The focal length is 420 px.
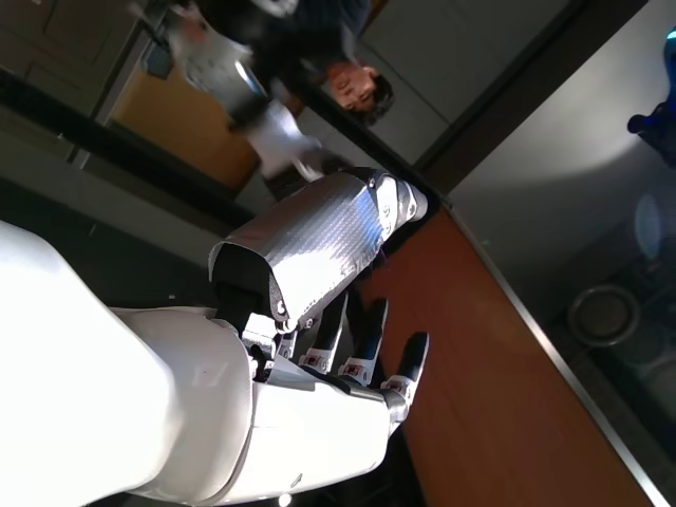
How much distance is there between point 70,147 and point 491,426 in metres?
2.228

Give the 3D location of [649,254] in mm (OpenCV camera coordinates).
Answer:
(2112, -14, 2824)

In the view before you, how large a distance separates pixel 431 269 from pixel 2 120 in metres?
2.126

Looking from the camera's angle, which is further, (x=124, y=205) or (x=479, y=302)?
(x=124, y=205)

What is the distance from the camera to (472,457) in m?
0.564

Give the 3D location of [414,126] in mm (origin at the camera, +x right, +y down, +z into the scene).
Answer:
(430, -764, 2440)

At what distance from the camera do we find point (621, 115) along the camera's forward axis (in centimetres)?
212.0

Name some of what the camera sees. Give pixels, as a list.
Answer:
- person (359,89)

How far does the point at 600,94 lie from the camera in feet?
6.682

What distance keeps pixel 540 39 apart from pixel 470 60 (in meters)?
0.374

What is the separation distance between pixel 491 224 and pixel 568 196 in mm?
464

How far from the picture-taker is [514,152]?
219.9 cm

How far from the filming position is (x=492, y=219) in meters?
2.470

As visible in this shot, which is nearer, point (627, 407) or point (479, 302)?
point (479, 302)

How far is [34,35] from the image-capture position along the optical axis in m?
1.608

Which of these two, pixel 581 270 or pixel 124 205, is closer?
pixel 124 205

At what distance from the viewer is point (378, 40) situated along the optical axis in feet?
6.957

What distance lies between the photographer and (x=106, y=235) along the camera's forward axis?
7.808ft
